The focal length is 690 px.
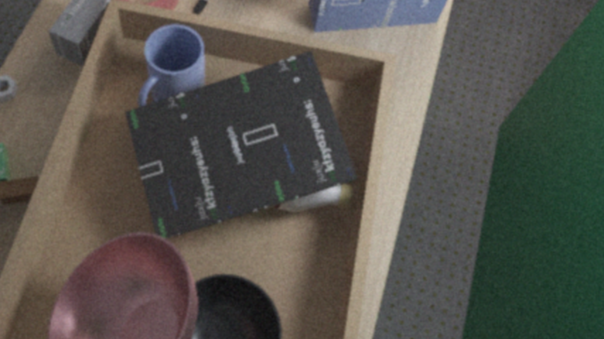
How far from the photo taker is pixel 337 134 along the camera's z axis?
83.8 cm

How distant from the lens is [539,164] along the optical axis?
5.148ft

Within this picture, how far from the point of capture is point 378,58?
36.76 inches

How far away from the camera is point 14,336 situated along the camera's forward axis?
2.637 ft

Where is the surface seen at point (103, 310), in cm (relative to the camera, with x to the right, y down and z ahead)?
(-23.0, 16.4, 80.1)

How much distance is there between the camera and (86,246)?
857mm

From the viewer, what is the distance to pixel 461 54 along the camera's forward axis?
2.111 m

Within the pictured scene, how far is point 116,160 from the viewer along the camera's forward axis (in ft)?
2.979

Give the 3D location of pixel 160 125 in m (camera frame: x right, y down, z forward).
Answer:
(-0.177, -0.055, 0.852)

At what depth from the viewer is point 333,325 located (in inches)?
33.73

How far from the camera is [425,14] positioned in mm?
1035

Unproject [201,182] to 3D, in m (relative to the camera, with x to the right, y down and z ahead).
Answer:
(-0.121, 0.017, 0.835)

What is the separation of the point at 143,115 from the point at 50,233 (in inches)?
7.55

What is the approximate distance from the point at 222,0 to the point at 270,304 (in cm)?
47.8

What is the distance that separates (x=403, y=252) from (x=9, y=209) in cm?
117.0
